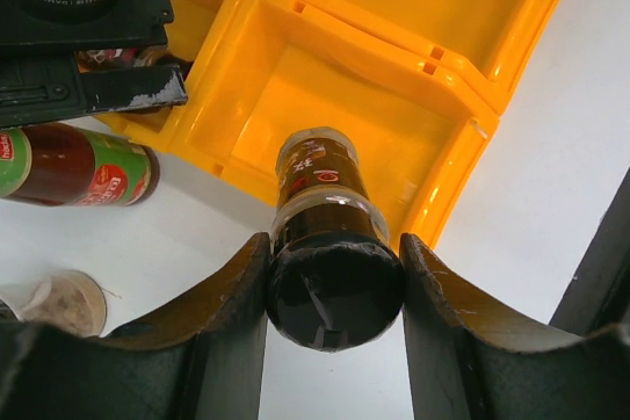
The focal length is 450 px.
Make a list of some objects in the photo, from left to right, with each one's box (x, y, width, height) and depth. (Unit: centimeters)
1. bottle with dark red cap: [267, 128, 137, 224]; 11.9 cm
2. clear plastic jar: [271, 128, 118, 117]; 17.3 cm

